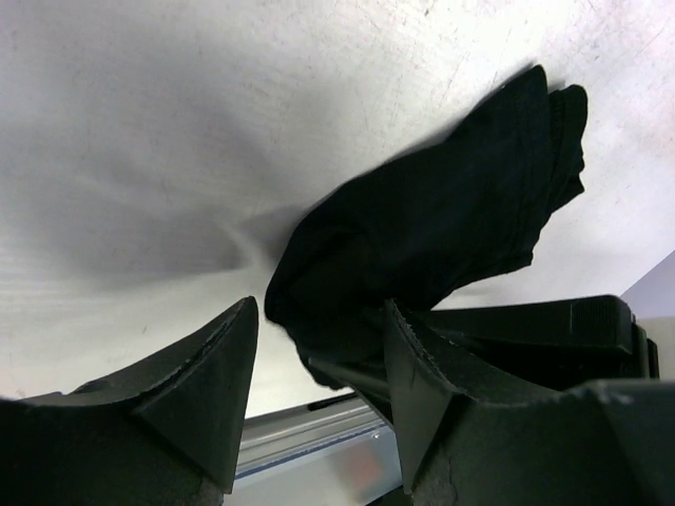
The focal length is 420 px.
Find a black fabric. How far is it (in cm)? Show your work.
Location: (450, 215)
Edge pixels: (276, 323), (582, 134)
Size in the image = sqrt((582 - 276)**2 + (323 - 134)**2) = 360 px
Real size ~ 17.0 cm
Depth = focal length * real size / size in the image = 420 * 17.0 / 360 = 19.8 cm
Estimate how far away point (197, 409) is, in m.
0.086
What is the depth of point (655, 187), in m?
0.354
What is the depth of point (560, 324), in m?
0.169
